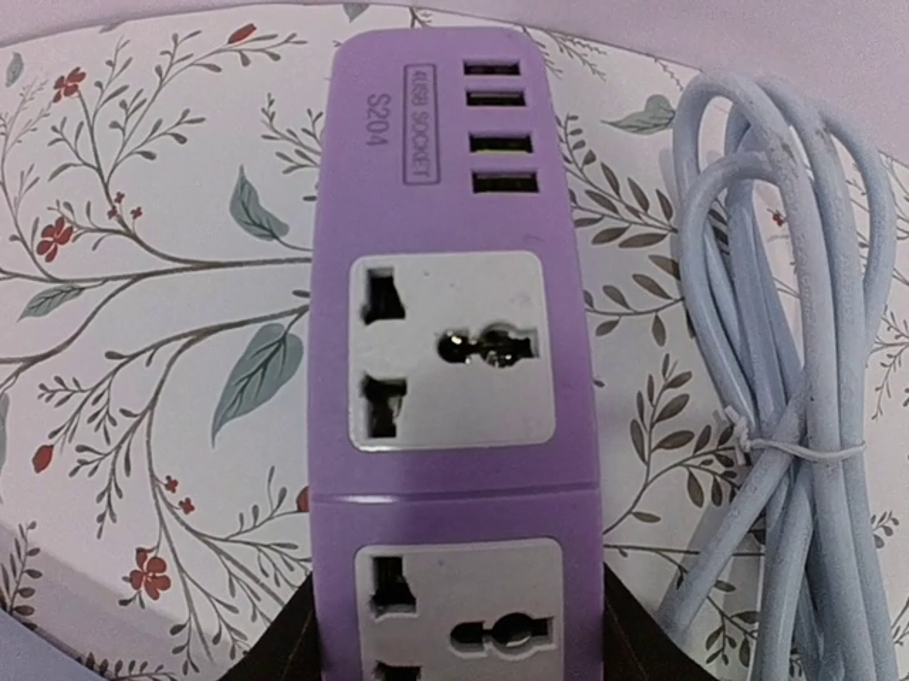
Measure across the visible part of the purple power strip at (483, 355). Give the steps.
True size: about 4.6 cm
Endpoints: (310, 362), (589, 351)
Apparent size = sqrt((589 - 310)^2 + (362 - 351)^2) = 279 px
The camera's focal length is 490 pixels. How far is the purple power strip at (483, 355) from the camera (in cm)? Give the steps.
Depth = focal length * true size / apparent size = 490 * 4.6 / 279 = 8.1 cm
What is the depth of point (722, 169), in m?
0.10
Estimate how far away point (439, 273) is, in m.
0.08
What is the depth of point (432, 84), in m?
0.09
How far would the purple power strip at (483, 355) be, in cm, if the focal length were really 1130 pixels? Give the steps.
Depth = focal length * true size / apparent size = 1130 * 4.6 / 279 = 18.6 cm
